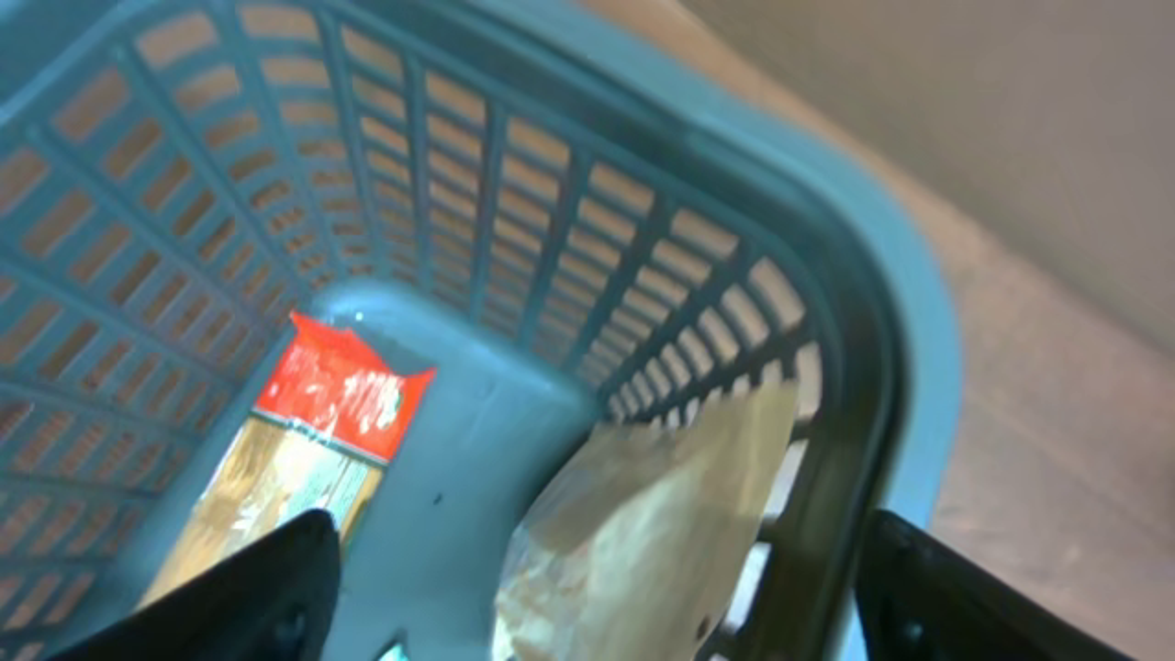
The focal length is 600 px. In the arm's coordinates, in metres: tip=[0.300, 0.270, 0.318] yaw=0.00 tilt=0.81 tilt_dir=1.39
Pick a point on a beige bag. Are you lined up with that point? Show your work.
Beige bag: pixel (634, 535)
Where the gripper would land, going straight down: (493, 540)
Error right in the picture ≈ 0.045 m
Error up in the picture ≈ 0.003 m
Picture right, in the arm's axes = (cos(yaw), sin(yaw)) = (cos(0.00), sin(0.00)) = (1.000, 0.000)
Picture up, in the arm's axes = (-sin(yaw), cos(yaw)) = (0.000, 1.000)
Move = error right × picture right + error up × picture up = 0.045 × (1.000, 0.000) + 0.003 × (0.000, 1.000) = (0.045, 0.003) m
New position = tip + move = (0.300, 0.270) + (0.045, 0.003) = (0.345, 0.273) m
Distance to move = √(0.045² + 0.003²) = 0.045 m
Lined up (within 0.02 m)? 0.045 ≥ 0.02, so no
